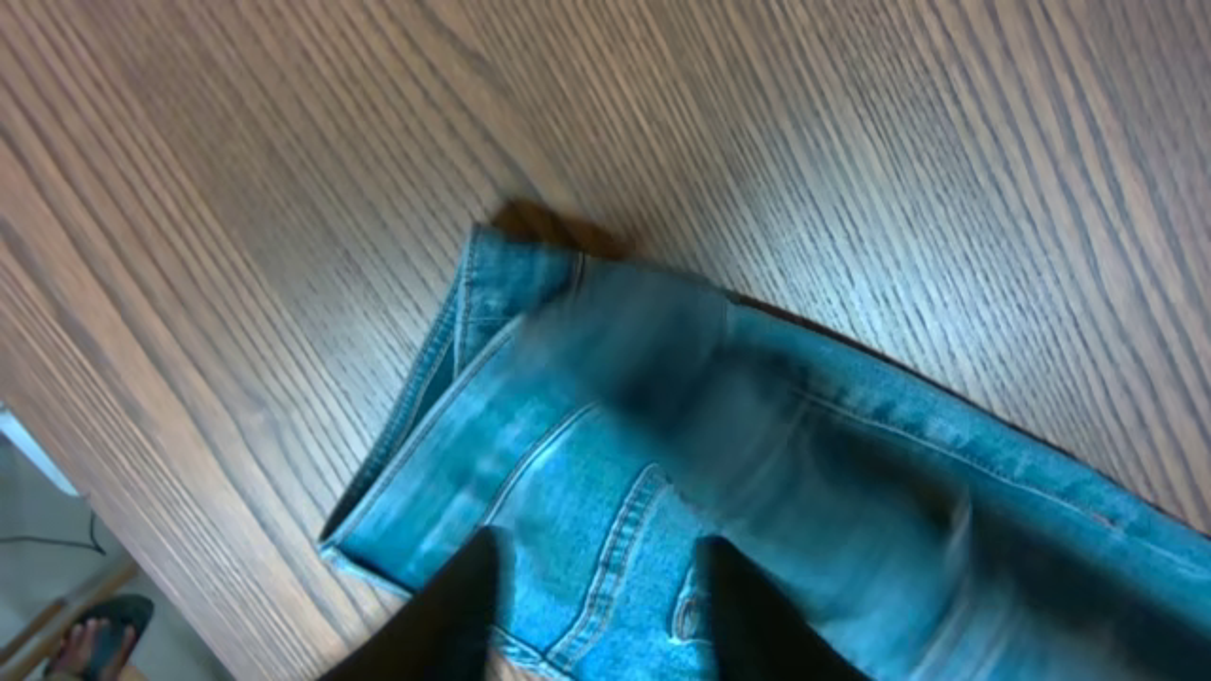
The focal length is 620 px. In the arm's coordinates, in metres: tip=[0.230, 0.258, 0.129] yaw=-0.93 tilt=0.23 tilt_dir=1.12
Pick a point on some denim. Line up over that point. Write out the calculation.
Denim: pixel (629, 417)
Going straight down, the gripper lands at: (642, 353)
Offset right in the image ≈ -0.004 m
Offset up in the image ≈ -0.021 m
Image right, in the arm's axes = (cos(yaw), sin(yaw)) = (cos(-0.93), sin(-0.93)) = (0.598, -0.802)
Image up, in the arm's axes = (-sin(yaw), cos(yaw)) = (0.802, 0.598)
Move = offset right × image right + offset up × image up = -0.004 × (0.598, -0.802) + (-0.021) × (0.802, 0.598) = (-0.019, -0.009) m
Goal = tip + move = (0.230, 0.258) + (-0.019, -0.009) = (0.211, 0.249) m
Distance to move = √((-0.019)² + (-0.009)²) = 0.021 m
Already lined up (within 0.02 m)? 0.021 ≥ 0.02, so no
